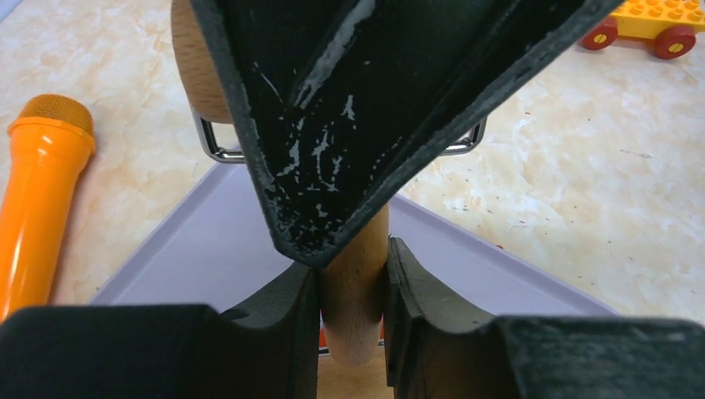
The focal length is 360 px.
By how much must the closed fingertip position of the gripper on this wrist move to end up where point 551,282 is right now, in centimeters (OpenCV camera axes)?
(12.4, 3.4, 8.0)

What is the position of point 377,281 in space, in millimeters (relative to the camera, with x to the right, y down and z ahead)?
(6, 27, 117)

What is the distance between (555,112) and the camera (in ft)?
0.995

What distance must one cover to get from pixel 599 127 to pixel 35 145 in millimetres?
427

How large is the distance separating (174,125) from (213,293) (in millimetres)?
154

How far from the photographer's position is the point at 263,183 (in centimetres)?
6.6

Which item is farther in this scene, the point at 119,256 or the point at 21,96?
the point at 21,96

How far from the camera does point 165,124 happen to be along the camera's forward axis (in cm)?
30.3

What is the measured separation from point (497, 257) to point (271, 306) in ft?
0.646

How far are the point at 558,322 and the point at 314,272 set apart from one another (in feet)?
0.274

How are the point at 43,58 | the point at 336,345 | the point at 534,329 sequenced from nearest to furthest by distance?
the point at 534,329 → the point at 336,345 → the point at 43,58

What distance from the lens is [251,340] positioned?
0.045 m

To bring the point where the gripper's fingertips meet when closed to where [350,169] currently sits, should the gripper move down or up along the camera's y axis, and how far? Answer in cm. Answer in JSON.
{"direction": "up", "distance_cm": 2.5}

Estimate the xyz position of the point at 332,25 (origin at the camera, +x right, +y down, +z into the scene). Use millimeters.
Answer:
(-4, -25, 52)

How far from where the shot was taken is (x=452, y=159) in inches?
11.16

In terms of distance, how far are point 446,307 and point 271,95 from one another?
5.9 cm

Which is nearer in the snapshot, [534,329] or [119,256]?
[534,329]

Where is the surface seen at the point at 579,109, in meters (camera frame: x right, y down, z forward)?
(0.189, -0.077, 0.305)

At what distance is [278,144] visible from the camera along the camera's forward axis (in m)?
0.062

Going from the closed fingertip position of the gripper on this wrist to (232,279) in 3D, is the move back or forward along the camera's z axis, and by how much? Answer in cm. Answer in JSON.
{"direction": "forward", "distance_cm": 9.0}

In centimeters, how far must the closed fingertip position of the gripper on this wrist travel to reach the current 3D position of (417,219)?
11.6

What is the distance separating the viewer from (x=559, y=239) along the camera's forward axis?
0.252 metres

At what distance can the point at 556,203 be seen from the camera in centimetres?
26.5

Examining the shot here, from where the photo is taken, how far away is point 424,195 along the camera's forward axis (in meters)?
0.268

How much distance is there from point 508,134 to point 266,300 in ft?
0.873

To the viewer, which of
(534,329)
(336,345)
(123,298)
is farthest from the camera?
(123,298)

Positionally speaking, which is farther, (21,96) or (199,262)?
(21,96)
